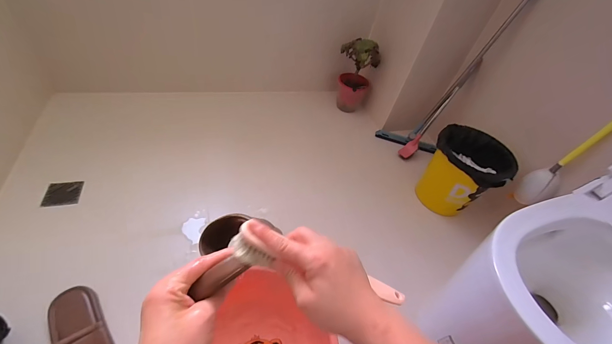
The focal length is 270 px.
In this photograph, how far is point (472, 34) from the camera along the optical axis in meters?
1.34

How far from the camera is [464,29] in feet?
4.51

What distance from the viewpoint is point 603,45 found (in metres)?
0.83

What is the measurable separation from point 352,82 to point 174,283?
4.644 ft

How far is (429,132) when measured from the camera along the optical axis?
53.76 inches

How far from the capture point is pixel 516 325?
0.45m

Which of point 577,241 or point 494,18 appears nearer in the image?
point 577,241

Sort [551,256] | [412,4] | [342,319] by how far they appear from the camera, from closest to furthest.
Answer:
[342,319] < [551,256] < [412,4]

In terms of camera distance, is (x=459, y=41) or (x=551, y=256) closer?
(x=551, y=256)

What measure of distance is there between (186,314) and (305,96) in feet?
4.80

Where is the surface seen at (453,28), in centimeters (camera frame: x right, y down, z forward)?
(78.3, -75.9, 141.4)

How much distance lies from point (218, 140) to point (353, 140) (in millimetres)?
732

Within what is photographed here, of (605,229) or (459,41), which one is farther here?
(459,41)

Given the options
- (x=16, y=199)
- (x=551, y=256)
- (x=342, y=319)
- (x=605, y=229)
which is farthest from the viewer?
(x=16, y=199)

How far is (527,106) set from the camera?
3.788ft

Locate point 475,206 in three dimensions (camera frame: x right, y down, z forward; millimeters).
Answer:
(782, 157, 1231)

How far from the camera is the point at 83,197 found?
0.91 m

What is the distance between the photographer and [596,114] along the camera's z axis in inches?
35.71

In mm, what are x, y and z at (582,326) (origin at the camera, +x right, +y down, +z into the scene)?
(699, 391, 677)

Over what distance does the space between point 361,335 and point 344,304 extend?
0.03m

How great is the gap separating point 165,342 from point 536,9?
1529 mm

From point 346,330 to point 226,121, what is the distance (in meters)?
1.38

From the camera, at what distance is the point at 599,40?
33.44 inches
